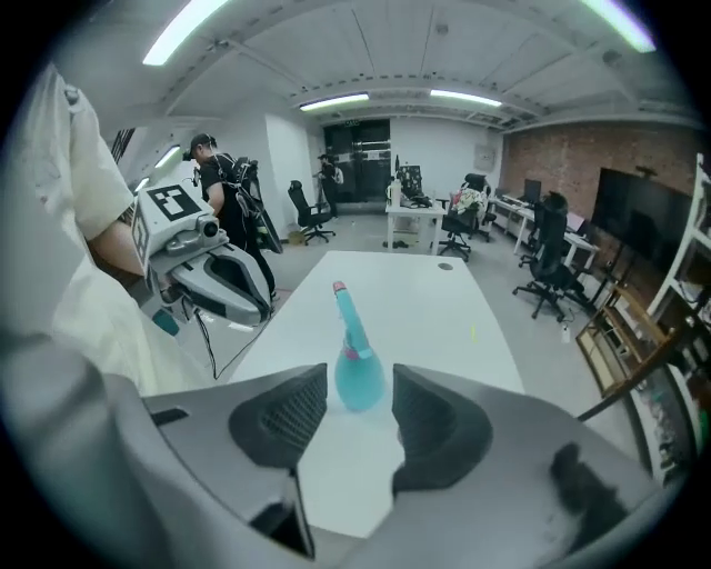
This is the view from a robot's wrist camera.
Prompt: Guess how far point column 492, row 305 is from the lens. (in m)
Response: 1.46

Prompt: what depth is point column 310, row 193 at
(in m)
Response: 3.63

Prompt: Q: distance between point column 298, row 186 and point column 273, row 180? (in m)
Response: 0.44

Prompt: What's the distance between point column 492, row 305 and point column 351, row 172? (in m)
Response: 4.63

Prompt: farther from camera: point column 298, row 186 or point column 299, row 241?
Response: point column 299, row 241

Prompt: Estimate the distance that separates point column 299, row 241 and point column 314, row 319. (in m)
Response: 2.98

